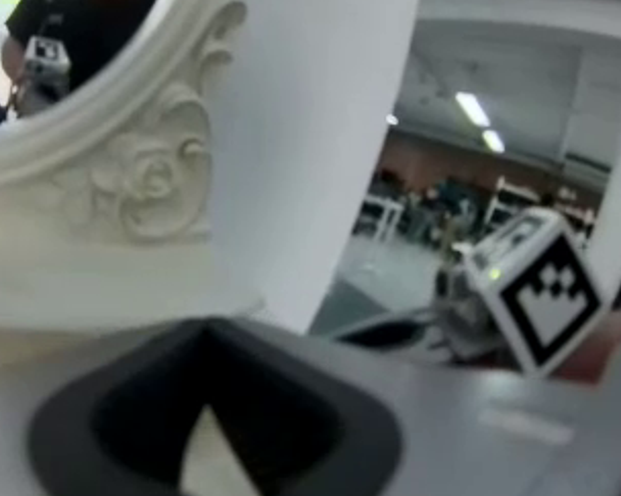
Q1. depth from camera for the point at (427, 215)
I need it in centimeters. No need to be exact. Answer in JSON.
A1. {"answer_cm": 597}

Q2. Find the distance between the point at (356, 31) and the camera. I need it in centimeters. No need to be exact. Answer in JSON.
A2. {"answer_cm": 50}

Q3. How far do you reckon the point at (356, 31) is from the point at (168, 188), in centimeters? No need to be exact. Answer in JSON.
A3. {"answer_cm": 46}

